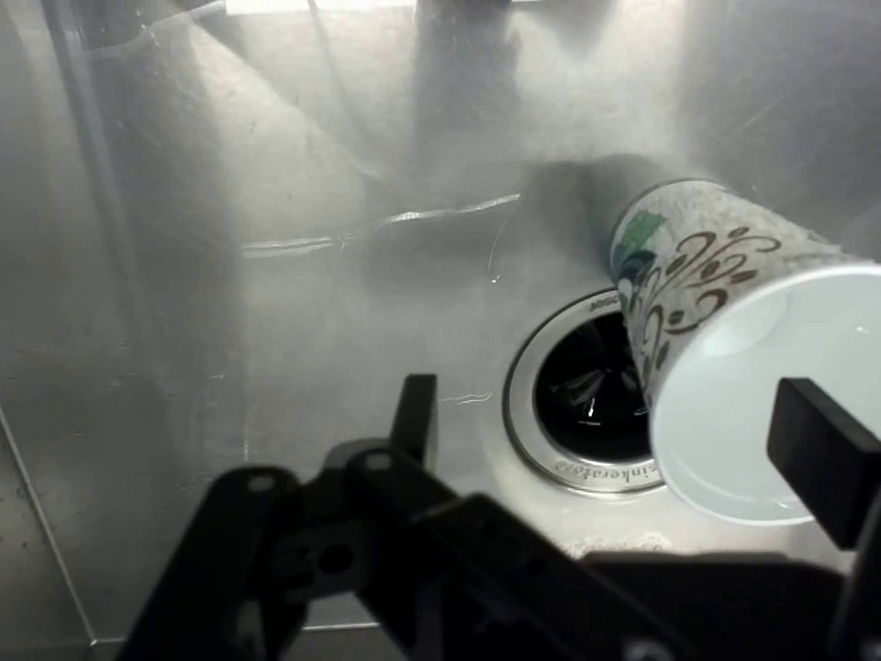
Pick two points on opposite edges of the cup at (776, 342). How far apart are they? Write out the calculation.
True size: about 8.3 cm
Edge pixels: (700, 509), (824, 239)
Size in pixels = sqrt((824 - 700)^2 + (509 - 239)^2) = 297 px
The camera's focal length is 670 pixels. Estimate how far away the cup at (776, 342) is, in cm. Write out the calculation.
Distance from the camera = focal length * true size / size in pixels = 670 * 8.3 / 297 = 18.7 cm
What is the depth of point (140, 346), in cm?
28.4
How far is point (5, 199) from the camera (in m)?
0.252
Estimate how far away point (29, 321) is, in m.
0.275
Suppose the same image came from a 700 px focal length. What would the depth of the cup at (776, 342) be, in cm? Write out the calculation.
Distance from the camera = focal length * true size / size in pixels = 700 * 8.3 / 297 = 19.6 cm
